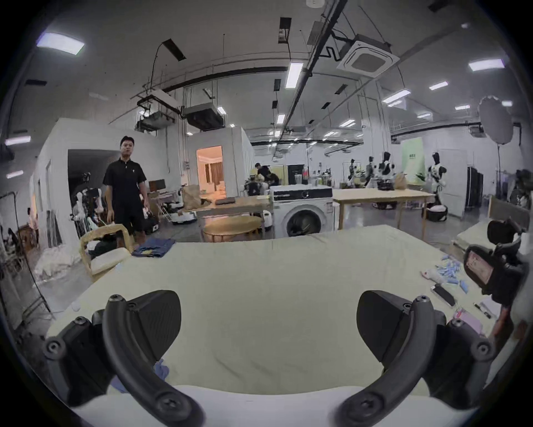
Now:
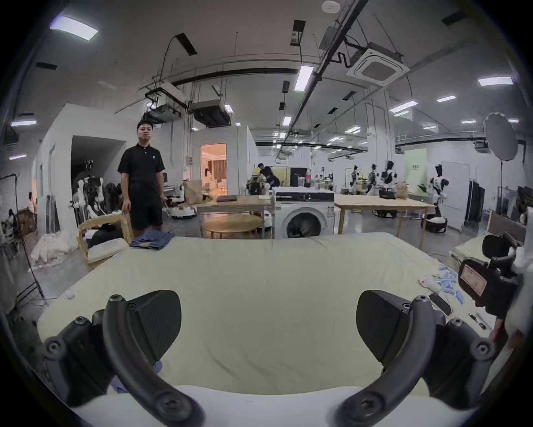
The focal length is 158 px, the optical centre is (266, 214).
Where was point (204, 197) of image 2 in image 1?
[202, 201]
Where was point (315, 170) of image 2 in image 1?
[312, 166]
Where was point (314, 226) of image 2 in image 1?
[315, 222]
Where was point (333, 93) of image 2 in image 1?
[325, 87]
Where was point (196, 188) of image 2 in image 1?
[194, 192]
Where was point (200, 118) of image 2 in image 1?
[193, 122]
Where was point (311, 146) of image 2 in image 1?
[307, 142]
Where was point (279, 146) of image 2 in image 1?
[275, 144]
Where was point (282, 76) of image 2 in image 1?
[272, 74]
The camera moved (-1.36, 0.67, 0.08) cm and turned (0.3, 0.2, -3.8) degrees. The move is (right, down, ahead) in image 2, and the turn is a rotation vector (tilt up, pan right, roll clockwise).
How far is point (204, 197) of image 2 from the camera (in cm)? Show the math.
Same point in image 1: (202, 201)
Lens distortion: small
With the camera's turn undone = (202, 201) rotated by (-0.3, -0.2, 3.8) degrees = (202, 198)
Shift in x = 202 - 204 = -2 px, too small to triangulate
Estimated depth ≈ 174.1 cm
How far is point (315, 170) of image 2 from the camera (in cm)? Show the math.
Same point in image 1: (312, 166)
Lens distortion: small
With the camera's turn undone = (312, 166) rotated by (-0.3, -0.2, 3.8) degrees = (314, 170)
Shift in x = 314 - 315 = -1 px, too small to triangulate
Estimated depth ≈ 761.2 cm
